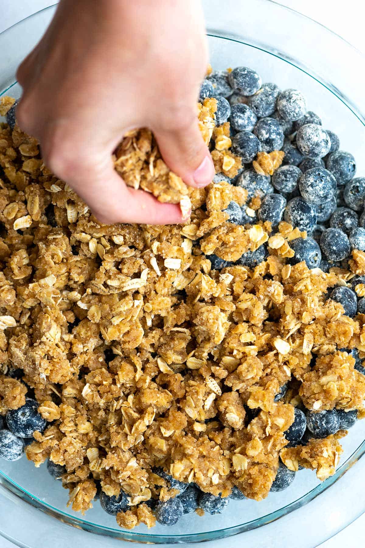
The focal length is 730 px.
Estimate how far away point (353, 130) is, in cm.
38.7
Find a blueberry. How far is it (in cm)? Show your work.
Location: (26, 419)
Edge pixels: (8, 428), (39, 413)
Span in the image = sqrt((39 - 8)^2 + (428 - 413)^2) = 34 px
Physical span: about 1.5 cm
Depth = focal length * physical span / span in the image = 730 * 1.5 / 34 = 32.2 cm
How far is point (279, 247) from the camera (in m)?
0.338
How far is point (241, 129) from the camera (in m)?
0.352
